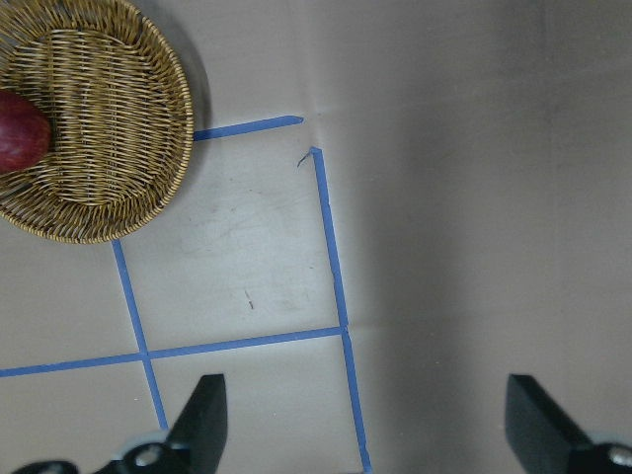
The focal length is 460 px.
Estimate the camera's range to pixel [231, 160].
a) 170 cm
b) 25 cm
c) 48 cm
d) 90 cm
c
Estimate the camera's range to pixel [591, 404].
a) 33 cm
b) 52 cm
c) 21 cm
b
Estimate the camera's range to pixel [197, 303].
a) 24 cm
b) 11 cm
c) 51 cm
c
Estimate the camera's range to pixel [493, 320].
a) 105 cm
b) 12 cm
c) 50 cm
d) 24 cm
c
